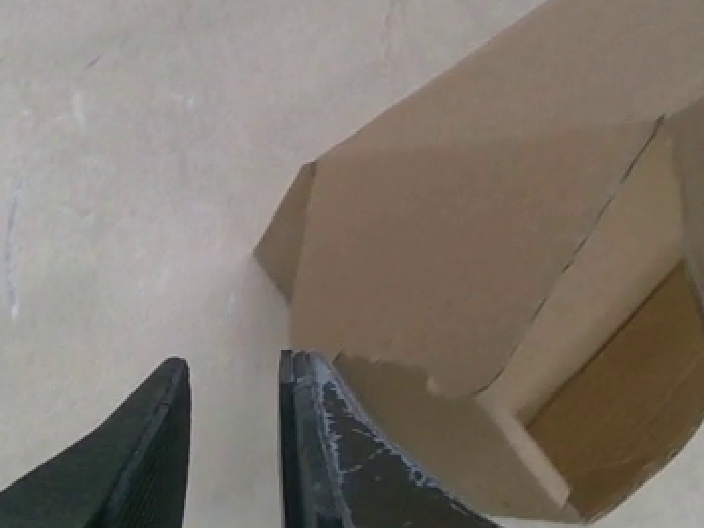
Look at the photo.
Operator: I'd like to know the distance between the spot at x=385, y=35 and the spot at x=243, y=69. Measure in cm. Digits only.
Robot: 5.3
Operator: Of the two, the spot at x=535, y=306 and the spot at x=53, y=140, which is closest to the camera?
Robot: spot at x=535, y=306
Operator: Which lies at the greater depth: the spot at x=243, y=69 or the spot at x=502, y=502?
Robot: spot at x=243, y=69
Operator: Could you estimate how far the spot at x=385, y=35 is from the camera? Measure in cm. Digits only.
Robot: 28.2
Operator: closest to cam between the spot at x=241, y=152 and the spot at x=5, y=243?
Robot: spot at x=5, y=243
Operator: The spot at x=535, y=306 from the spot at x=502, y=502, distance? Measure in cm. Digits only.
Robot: 10.3
